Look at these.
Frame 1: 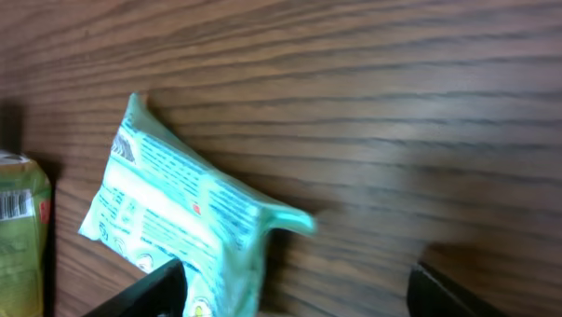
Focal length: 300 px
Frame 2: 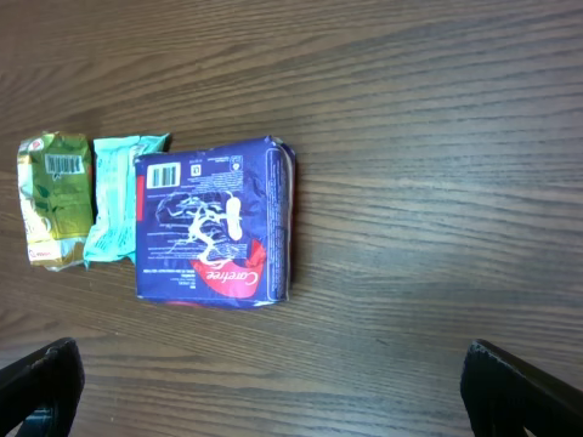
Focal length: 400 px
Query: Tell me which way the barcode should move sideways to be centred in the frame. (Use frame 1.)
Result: right
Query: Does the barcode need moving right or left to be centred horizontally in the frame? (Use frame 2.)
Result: right
